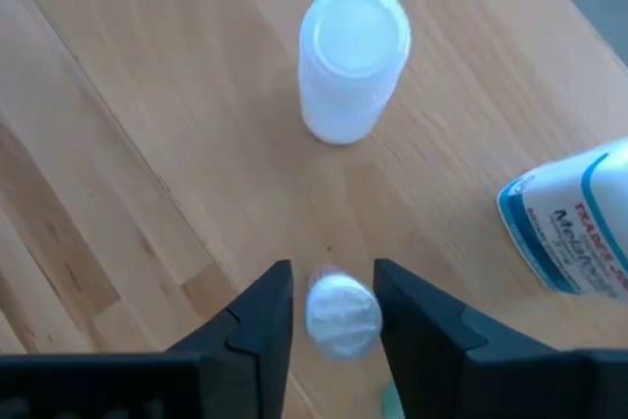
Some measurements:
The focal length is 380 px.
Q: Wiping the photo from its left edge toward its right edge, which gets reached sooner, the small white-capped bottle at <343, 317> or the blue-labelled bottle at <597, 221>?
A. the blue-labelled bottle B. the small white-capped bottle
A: B
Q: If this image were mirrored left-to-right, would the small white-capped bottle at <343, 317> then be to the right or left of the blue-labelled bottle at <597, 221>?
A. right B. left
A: A
